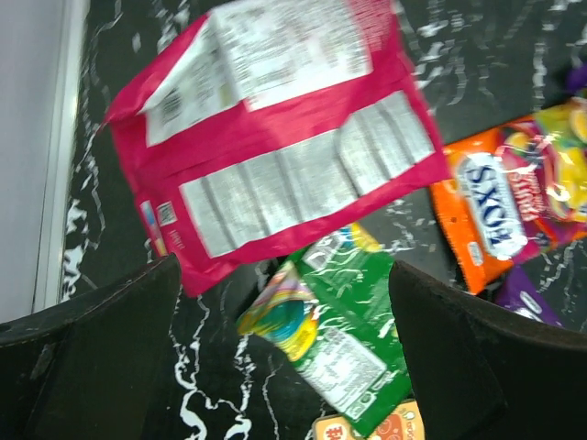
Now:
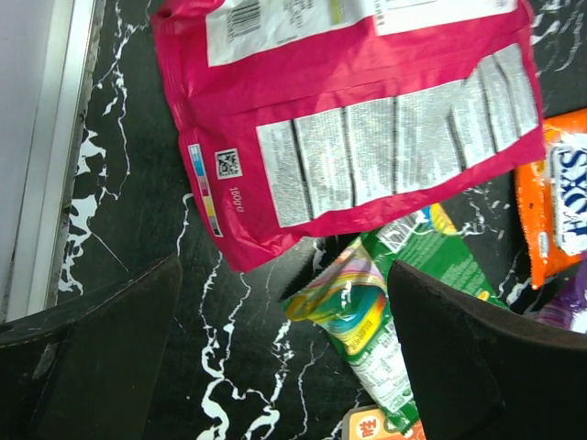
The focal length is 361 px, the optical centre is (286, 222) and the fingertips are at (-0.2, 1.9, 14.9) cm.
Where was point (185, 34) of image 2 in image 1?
[131, 126]
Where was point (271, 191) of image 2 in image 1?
[199, 230]
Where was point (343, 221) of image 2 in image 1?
[263, 248]
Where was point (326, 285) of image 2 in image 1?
[266, 303]
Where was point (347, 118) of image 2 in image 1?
[245, 170]
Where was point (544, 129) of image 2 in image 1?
[445, 154]
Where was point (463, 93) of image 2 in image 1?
[347, 137]
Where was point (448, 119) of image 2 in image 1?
[337, 159]
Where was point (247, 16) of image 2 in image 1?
[173, 107]
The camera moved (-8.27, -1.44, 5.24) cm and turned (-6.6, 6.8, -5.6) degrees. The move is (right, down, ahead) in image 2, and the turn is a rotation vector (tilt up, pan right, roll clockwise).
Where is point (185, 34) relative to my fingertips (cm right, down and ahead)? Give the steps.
Same point in image 1: (131, 126)
Lens distortion: small
Without the rotation = (131, 126) rotated by (6.6, -6.8, 5.6) degrees = (83, 54)
Parallax in x = 83 - 185 = -102 px
Pixels from centre = 83 - 286 = -203 px
Depth = (focal length × move right - pixels from centre × move ahead) / parallax = (361 × (-8.27) - (-203) × 5.24) / (-102) = (-2985.47 - (-1063.72)) / (-102) = -1921.75 / (-102) = 18.8 cm
Right of the camera ≈ -5.3 cm
Down from the camera ≈ -9.9 cm
From the fingertips = (right, down, depth) - fingertips = (-5.3, -9.9, 18.8) - (-0.2, 1.9, 14.9) = (-5.1, -11.8, 3.9) cm
Between the fingers? no
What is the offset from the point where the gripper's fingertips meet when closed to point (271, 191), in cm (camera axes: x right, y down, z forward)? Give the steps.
Same point in image 1: (199, 230)
Lens distortion: small
Without the rotation = (199, 230) rotated by (6.6, -6.8, 5.6) degrees = (153, 177)
Parallax in x = 153 - 271 = -118 px
Pixels from centre = 153 - 286 = -133 px
Depth = (focal length × move right - pixels from centre × move ahead) / parallax = (361 × (-8.27) - (-133) × 5.24) / (-118) = (-2985.47 - (-696.92)) / (-118) = -2288.55 / (-118) = 19.4 cm
Right of the camera = (x - centre x) × depth / focal length = (271 - 286) × 19.4 / 361 = -0.8 cm
Down from the camera = (y - centre y) × depth / focal length = (191 - 222) × 19.4 / 361 = -1.7 cm
From the fingertips = (right, down, depth) - fingertips = (-0.8, -1.7, 19.4) - (-0.2, 1.9, 14.9) = (-0.6, -3.6, 4.5) cm
Between the fingers? no
